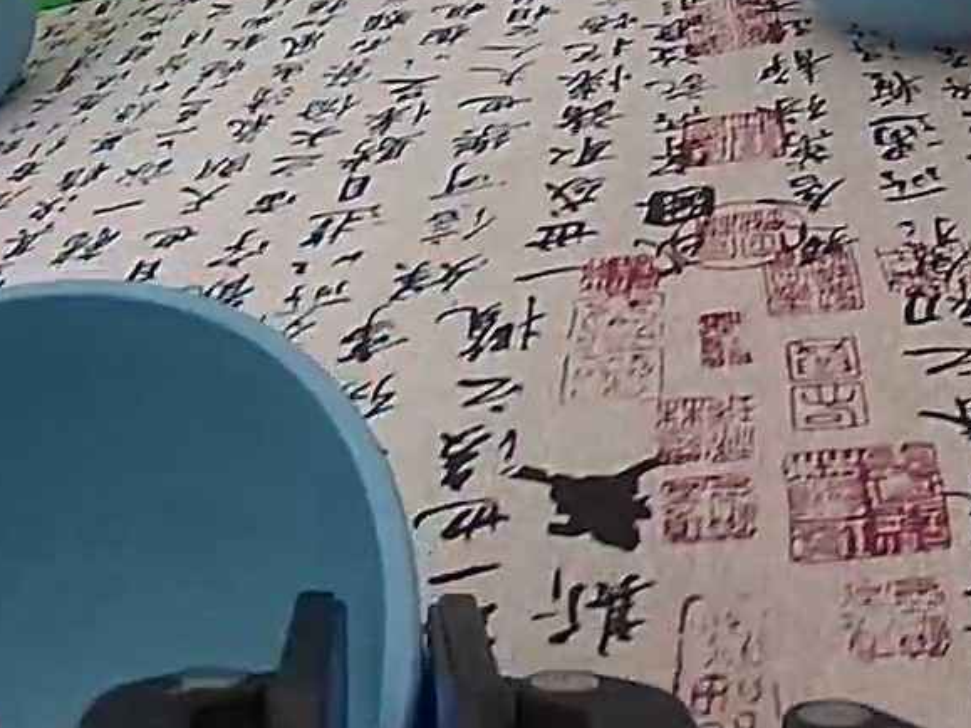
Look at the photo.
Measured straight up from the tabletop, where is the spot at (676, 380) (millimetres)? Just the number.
0

